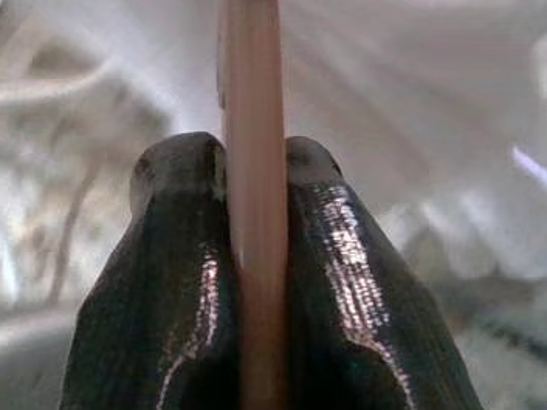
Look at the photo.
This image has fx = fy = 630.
closer one? point (81, 245) / point (323, 231)
Point (323, 231)
Which is at less depth: point (298, 256) or point (512, 347)?
Point (298, 256)
For the log: distance between point (20, 242) and point (81, 245)? Measure in cm. Say it as you would aloud.
Sixteen centimetres
